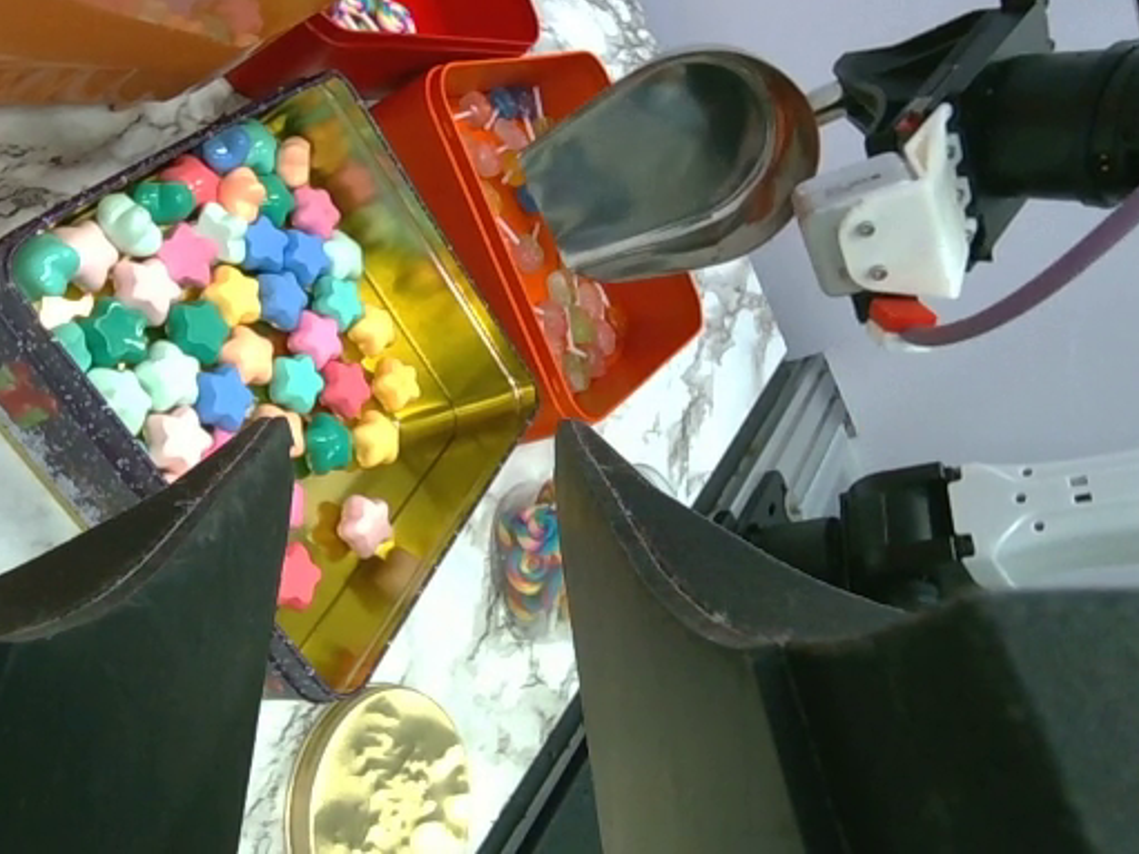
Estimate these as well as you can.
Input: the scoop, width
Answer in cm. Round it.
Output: 15
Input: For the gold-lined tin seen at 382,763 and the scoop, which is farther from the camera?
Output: scoop
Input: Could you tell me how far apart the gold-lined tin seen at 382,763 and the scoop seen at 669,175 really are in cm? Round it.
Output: 32
